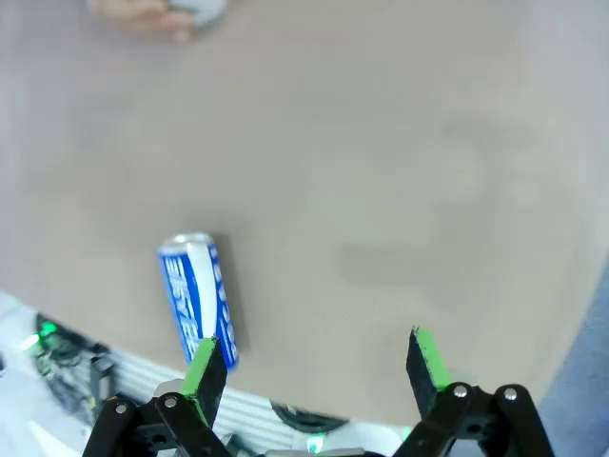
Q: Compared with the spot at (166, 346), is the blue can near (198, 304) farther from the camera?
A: No
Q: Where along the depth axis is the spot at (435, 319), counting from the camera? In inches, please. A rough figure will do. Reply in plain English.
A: The spot at (435, 319) appears at a camera distance of 10 in.
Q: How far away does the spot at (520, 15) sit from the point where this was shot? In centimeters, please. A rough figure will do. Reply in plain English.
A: From the viewpoint of this photo, the spot at (520, 15) is 18 cm away.
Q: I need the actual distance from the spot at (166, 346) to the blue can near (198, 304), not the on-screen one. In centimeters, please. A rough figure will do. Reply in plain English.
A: The estimated distance from the blue can near (198, 304) to the spot at (166, 346) is 13 cm.
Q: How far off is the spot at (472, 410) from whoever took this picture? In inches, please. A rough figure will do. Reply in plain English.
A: The spot at (472, 410) sits 4 in from the camera.
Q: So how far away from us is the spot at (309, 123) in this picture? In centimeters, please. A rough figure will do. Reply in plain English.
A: The spot at (309, 123) sits 24 cm from the camera.
